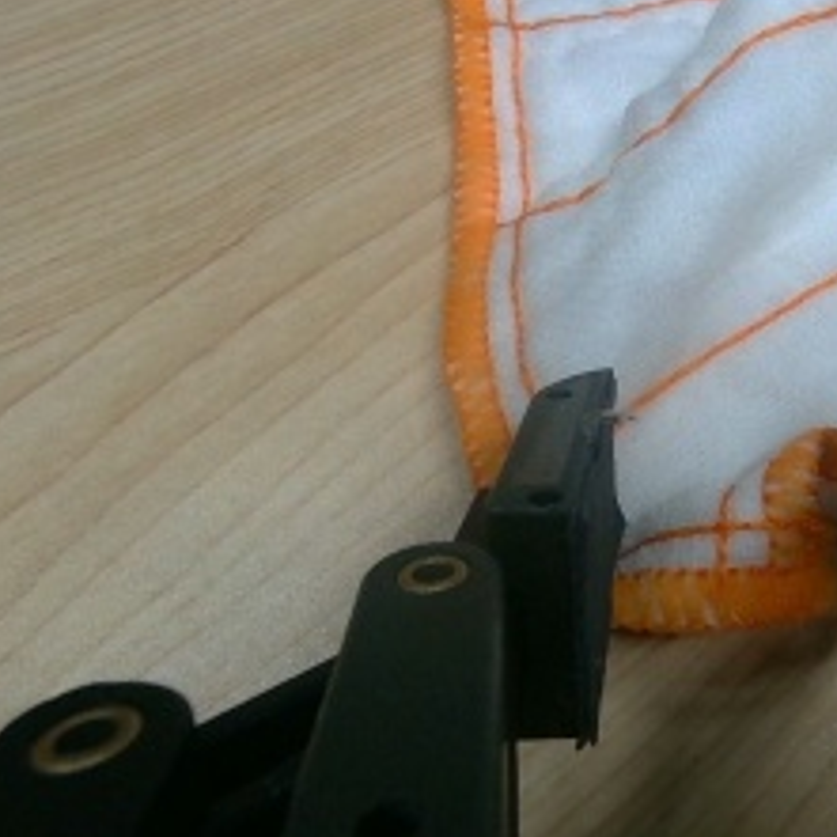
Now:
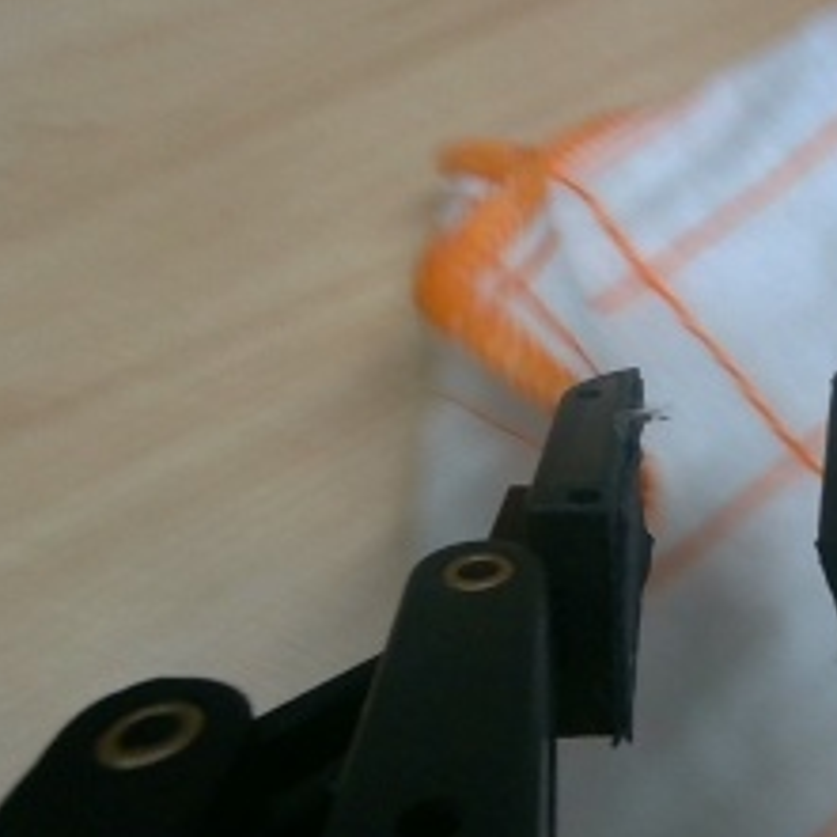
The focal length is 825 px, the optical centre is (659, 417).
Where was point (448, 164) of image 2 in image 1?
out of view
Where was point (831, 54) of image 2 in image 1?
out of view
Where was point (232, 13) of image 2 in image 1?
out of view
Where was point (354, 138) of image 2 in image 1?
out of view
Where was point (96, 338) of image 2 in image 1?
out of view
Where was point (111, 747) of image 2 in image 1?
on the gripper
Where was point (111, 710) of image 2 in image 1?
on the gripper
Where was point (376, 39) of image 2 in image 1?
out of view
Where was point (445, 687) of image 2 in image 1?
on the gripper
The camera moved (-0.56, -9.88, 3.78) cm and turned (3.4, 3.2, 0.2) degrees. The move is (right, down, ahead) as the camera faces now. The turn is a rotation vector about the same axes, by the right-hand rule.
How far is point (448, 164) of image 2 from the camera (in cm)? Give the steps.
In image 1: out of view, so can't triangulate
Depth by eye ≈ 16.8 cm
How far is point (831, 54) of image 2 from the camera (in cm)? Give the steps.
In image 1: out of view, so can't triangulate
Depth by eye ≈ 19.6 cm
